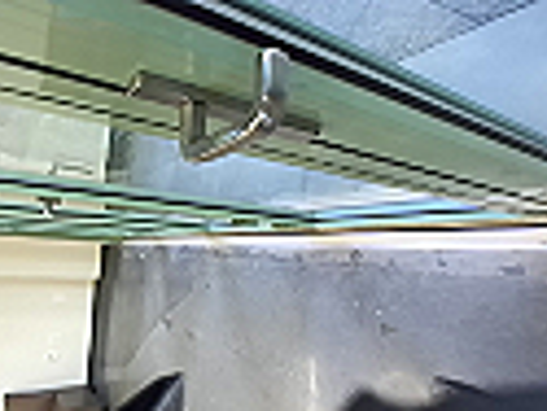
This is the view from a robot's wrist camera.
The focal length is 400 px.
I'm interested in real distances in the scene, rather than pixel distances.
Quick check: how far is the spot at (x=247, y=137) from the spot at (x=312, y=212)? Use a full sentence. The vector from the spot at (x=247, y=137) to the spot at (x=312, y=212) has a length of 47.4 inches.
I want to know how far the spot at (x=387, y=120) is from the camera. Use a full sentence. In this image, the depth of the spot at (x=387, y=120) is roughly 17.5 inches.
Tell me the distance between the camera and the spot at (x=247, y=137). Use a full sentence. Relative to the camera, the spot at (x=247, y=137) sits at a depth of 10.0 inches.
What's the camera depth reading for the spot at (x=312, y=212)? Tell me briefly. The scene depth at the spot at (x=312, y=212) is 56.9 inches.
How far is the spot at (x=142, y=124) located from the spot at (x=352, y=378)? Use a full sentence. The distance separating the spot at (x=142, y=124) and the spot at (x=352, y=378) is roughly 56.3 inches.
